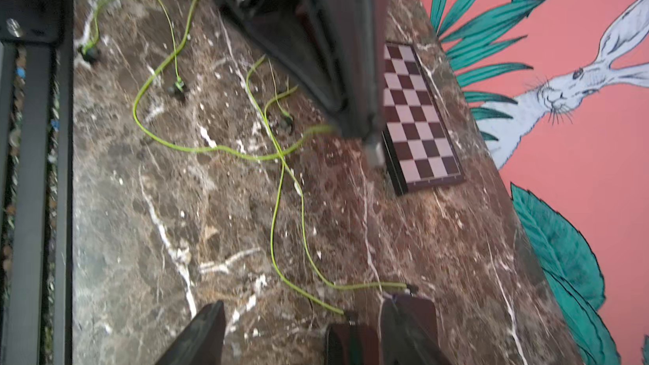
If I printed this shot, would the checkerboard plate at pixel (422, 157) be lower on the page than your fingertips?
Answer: No.
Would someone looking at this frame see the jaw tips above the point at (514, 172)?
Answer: No.
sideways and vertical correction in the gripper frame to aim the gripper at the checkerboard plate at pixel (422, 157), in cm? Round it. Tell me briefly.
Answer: Shift 20 cm to the right and 10 cm down.
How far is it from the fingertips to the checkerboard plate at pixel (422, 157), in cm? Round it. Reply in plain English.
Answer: Straight-line range from the fingertips to the checkerboard plate: 40 cm.
